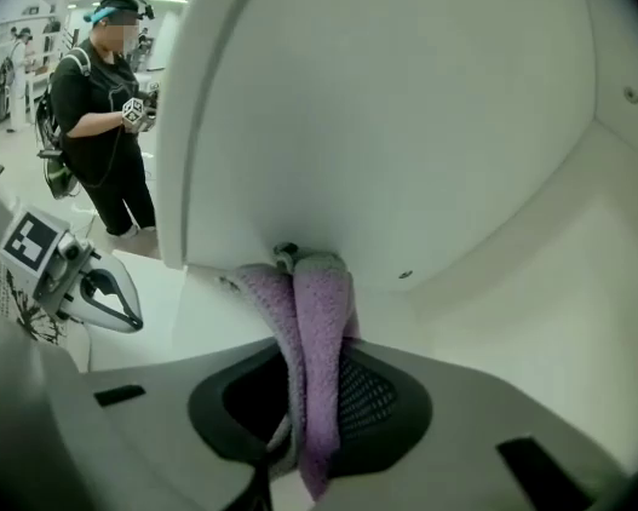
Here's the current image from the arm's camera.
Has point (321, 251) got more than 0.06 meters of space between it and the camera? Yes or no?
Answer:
yes
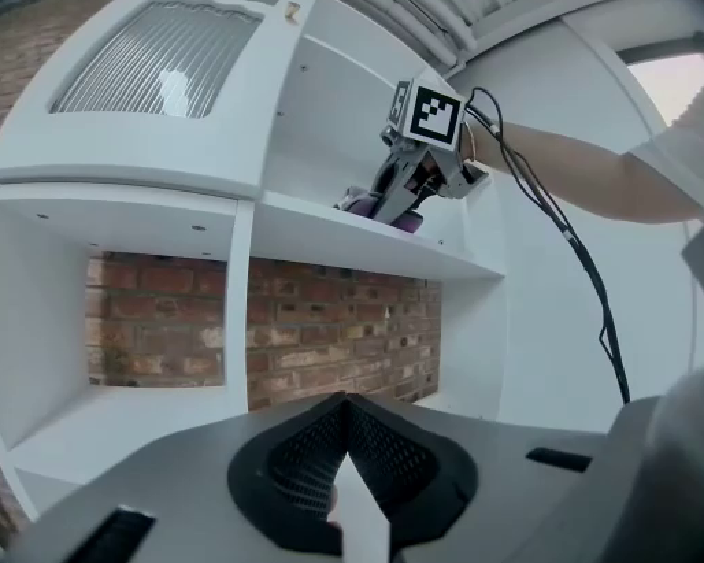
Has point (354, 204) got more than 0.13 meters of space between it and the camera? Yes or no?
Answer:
yes
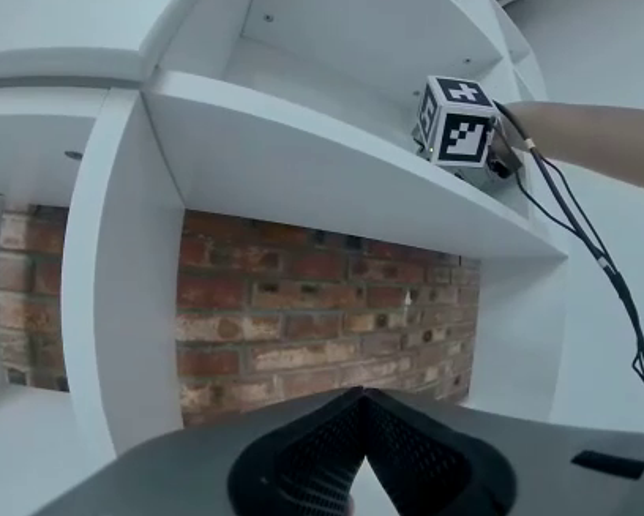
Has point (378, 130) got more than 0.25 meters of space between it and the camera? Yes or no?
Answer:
yes
